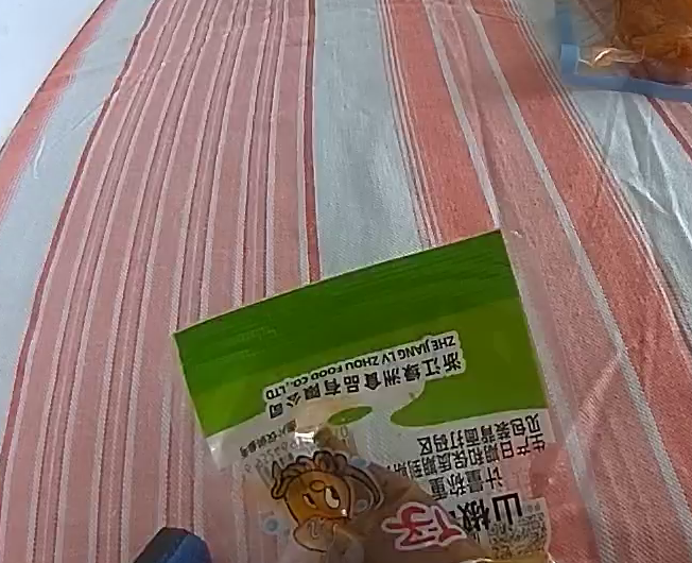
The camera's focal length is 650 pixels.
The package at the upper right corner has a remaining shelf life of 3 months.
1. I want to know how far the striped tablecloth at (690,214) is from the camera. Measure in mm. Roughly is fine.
152 millimetres
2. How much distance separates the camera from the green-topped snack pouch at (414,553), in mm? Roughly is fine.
79 millimetres
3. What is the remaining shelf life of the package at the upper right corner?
3 months
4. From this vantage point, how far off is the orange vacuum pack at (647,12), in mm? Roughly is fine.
198 millimetres
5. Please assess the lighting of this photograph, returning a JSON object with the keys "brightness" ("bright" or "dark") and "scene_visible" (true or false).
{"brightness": "bright", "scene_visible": true}
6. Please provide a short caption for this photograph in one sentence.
A printed food pouch lies on a striped cloth, with part of another package at the upper right.
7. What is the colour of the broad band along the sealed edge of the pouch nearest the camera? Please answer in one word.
Green
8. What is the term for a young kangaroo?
A joey
